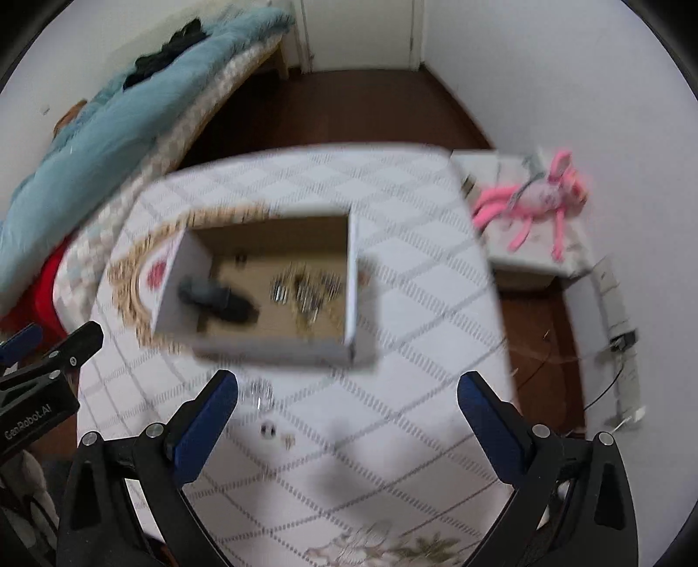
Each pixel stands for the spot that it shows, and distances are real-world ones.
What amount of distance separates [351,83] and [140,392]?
1959 mm

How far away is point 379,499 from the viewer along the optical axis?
0.19m

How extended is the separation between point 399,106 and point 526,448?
64.41 inches

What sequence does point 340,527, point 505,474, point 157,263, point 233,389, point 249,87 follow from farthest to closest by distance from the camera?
point 249,87 > point 157,263 > point 340,527 > point 233,389 > point 505,474

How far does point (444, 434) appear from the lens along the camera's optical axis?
211mm

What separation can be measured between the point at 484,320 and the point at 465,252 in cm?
8.3

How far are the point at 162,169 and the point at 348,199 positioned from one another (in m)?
0.48

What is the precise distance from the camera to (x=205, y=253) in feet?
0.92

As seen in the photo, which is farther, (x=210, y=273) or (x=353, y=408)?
(x=210, y=273)

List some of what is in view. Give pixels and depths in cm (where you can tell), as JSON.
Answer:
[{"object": "dark ring", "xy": [268, 430]}, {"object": "black watch", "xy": [217, 299], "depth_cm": 22.6}, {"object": "white diamond-patterned table", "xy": [392, 393], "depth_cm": 23.2}, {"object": "light blue blanket", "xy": [109, 114]}, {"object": "open cardboard box", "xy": [353, 279], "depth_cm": 20.1}, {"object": "tiny earring", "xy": [287, 441], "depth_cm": 21.7}]

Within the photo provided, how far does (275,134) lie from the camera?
3.733ft

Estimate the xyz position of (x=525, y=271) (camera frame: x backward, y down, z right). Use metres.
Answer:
(-0.567, -0.064, 0.447)

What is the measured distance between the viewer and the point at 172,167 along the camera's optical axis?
509mm

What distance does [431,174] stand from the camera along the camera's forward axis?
0.34 metres

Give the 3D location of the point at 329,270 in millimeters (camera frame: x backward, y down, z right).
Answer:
(-284, -28, -19)

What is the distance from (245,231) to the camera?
254 mm

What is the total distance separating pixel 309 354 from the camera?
226 millimetres

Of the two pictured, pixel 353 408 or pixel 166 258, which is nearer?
pixel 353 408
